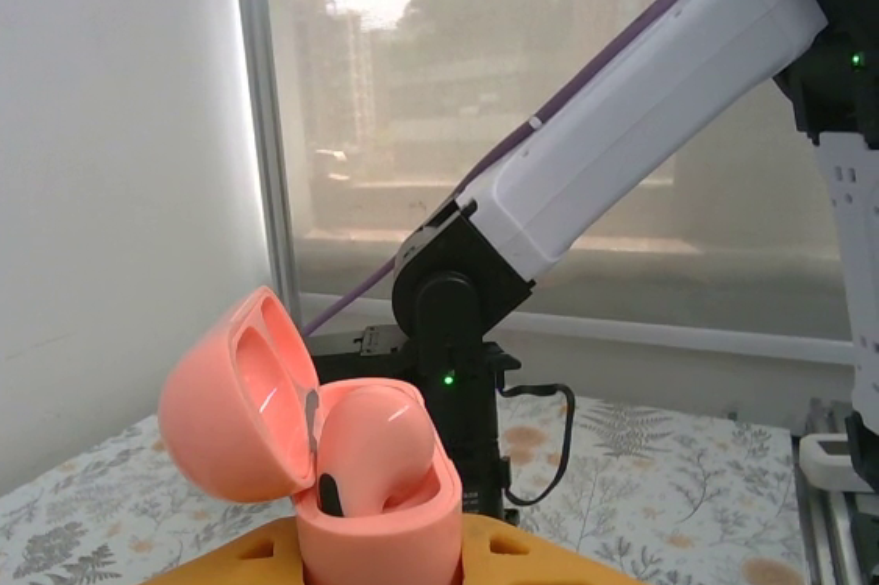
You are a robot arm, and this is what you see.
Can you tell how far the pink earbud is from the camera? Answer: 7.6 cm
